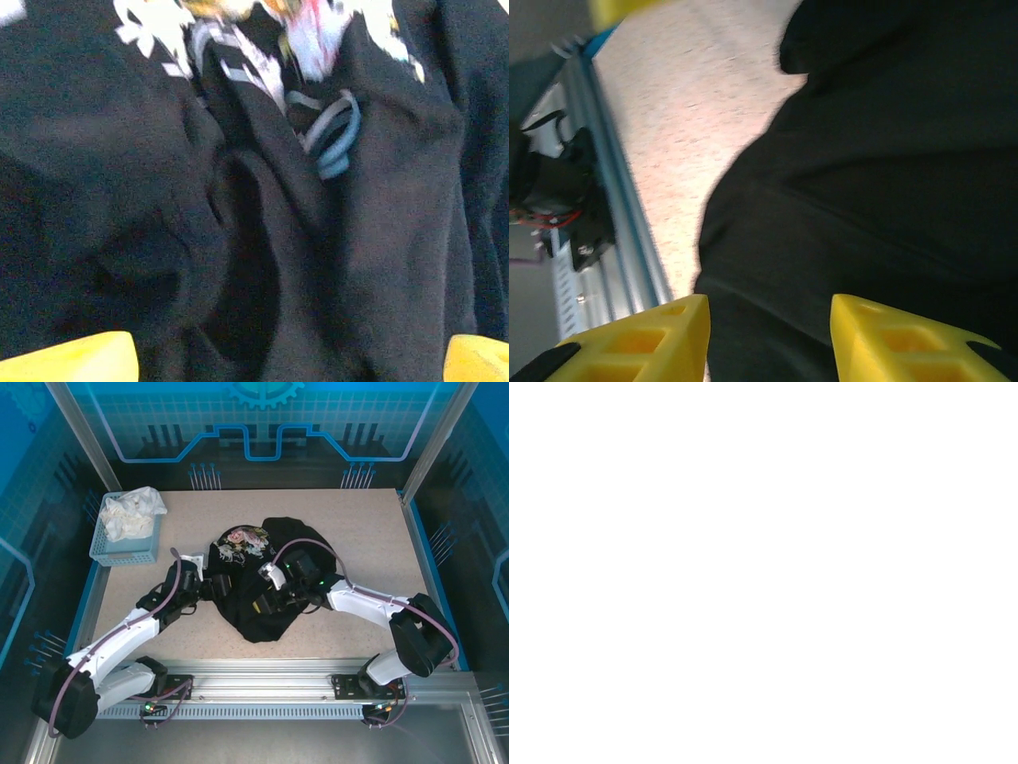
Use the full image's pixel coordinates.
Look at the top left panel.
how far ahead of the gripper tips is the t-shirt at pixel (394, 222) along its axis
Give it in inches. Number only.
4
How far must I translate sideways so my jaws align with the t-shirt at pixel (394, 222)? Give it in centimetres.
right 5
